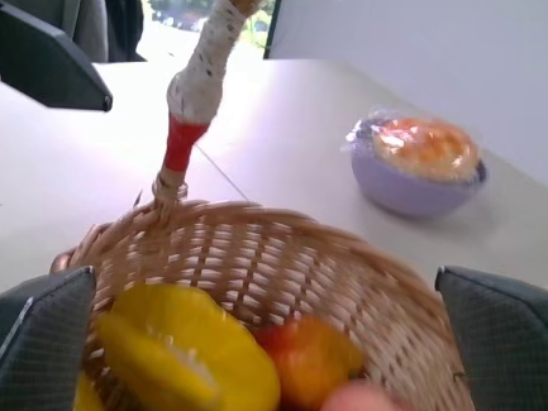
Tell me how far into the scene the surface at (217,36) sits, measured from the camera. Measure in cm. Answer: 17.8 cm
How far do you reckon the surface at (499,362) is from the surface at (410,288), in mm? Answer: 182 mm
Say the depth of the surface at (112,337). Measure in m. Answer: 0.219 m
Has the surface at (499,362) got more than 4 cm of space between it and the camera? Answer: yes
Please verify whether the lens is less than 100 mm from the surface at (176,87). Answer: no
